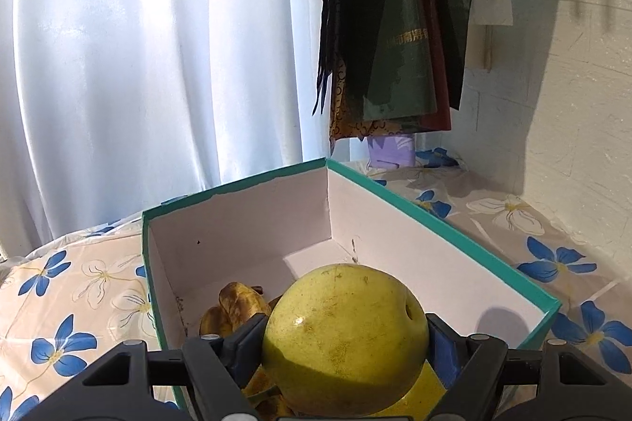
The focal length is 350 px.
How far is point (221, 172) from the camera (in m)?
0.611
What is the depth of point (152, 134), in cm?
52.0
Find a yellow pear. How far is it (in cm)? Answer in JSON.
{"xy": [345, 338], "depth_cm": 10.2}
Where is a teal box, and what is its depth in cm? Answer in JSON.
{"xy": [482, 253], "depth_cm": 22.8}
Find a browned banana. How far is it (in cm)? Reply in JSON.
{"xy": [235, 300], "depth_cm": 26.6}
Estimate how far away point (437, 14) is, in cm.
31.0
